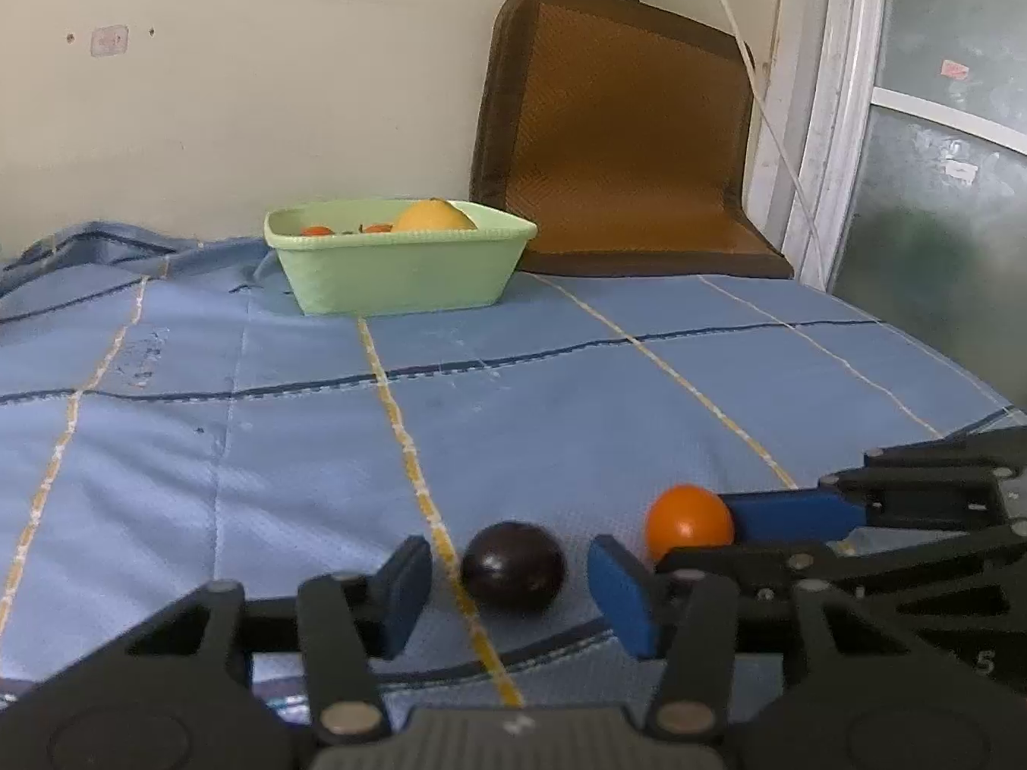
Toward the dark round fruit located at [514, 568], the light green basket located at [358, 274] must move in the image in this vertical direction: down.
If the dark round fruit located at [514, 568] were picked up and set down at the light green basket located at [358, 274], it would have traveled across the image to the left.
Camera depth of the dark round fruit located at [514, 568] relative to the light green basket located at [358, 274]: closer.
